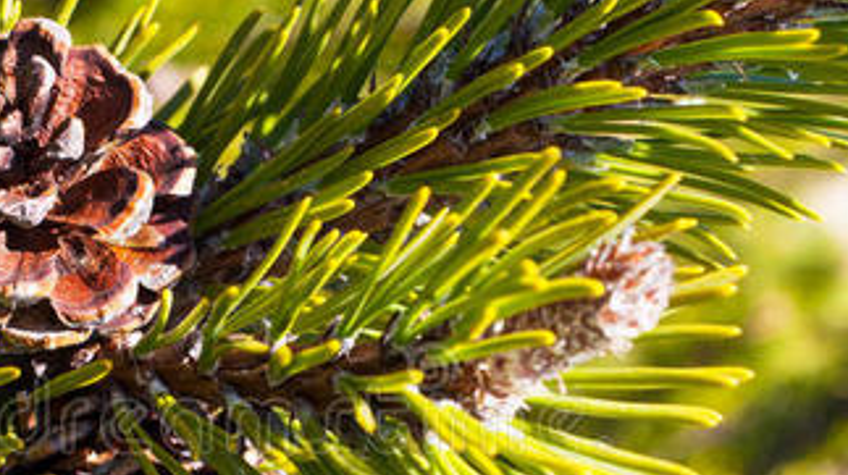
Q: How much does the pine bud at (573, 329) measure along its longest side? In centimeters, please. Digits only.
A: 2.6
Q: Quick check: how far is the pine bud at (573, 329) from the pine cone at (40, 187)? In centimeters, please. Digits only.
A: 6.5
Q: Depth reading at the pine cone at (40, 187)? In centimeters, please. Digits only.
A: 19.8
